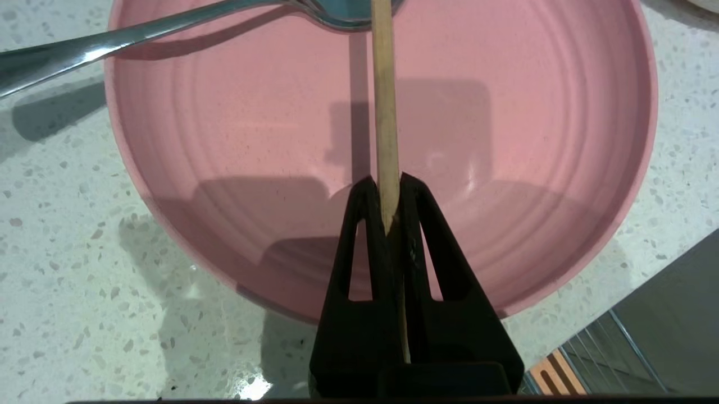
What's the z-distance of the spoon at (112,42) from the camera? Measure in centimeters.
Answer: Looks like 12.5 cm.
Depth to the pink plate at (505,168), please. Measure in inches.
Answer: Around 5.9 in.
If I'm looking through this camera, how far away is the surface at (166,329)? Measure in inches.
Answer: Depth: 5.3 in.
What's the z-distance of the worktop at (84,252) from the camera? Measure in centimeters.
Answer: Its depth is about 13.7 cm.
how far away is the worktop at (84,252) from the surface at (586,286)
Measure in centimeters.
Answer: roughly 20.1 cm
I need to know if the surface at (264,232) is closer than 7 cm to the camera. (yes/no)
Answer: No
